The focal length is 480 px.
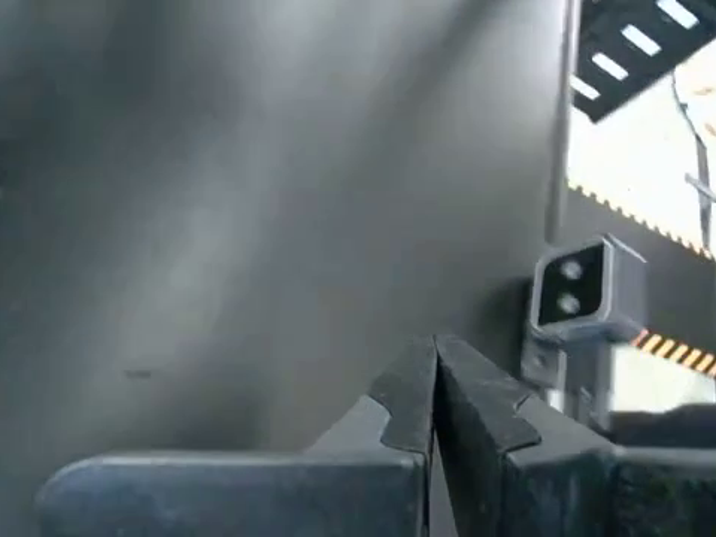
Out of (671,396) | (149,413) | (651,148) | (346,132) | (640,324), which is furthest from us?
(651,148)

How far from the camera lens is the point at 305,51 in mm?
249

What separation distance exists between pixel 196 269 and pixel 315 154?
0.079m

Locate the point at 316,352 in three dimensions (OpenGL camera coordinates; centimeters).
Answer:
(-1.7, -3.5, -20.4)

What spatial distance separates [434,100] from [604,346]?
161 millimetres

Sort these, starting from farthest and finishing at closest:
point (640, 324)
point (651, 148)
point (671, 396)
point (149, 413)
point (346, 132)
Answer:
point (651, 148) → point (671, 396) → point (346, 132) → point (640, 324) → point (149, 413)

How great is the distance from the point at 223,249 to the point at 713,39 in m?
0.573

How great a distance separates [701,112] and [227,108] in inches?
99.36

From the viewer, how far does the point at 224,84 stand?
225 millimetres

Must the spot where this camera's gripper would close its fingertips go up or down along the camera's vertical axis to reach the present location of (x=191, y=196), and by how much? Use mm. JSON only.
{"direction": "up", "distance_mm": 50}

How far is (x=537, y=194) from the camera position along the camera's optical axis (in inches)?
11.17

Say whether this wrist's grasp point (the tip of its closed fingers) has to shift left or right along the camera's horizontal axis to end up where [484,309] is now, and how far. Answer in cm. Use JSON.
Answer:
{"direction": "right", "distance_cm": 4.6}

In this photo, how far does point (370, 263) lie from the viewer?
226mm

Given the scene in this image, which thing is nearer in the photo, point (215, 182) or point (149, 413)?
point (149, 413)

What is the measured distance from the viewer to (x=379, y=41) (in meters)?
0.271

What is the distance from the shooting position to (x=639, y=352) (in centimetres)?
146.7

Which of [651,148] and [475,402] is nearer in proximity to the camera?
[475,402]

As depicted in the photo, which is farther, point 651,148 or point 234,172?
point 651,148

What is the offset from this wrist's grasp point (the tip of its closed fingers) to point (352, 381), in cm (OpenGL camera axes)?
(-2.0, -2.8, -9.7)

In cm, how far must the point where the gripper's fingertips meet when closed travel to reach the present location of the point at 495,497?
4.8

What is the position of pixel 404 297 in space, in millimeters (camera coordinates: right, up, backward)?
(22, -14, -228)

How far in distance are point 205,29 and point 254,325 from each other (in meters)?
0.141

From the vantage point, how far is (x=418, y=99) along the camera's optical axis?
26.9 cm

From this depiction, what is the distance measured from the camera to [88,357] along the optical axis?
17.2 centimetres

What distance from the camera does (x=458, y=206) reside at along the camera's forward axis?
0.257 m

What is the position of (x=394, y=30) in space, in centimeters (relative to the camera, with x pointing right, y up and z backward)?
(2.1, 13.7, -27.8)
